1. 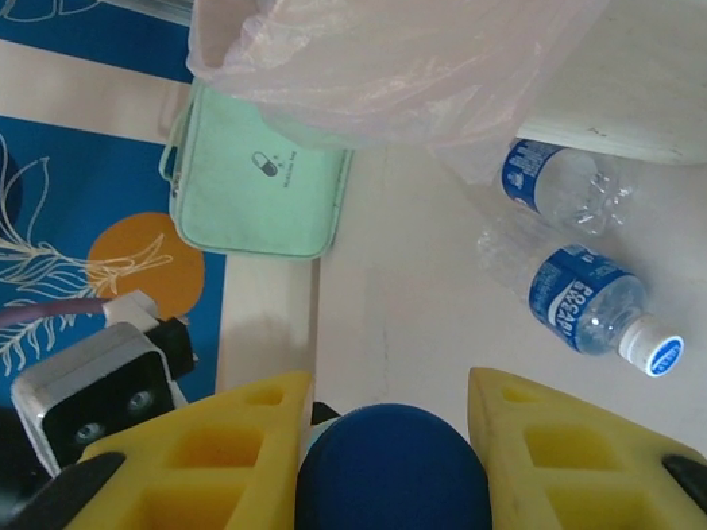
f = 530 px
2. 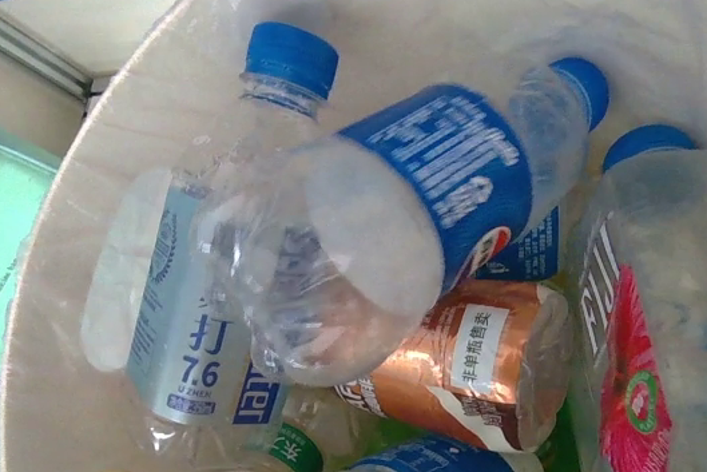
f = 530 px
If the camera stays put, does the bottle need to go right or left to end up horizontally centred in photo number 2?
right
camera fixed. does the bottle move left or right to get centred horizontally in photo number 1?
left
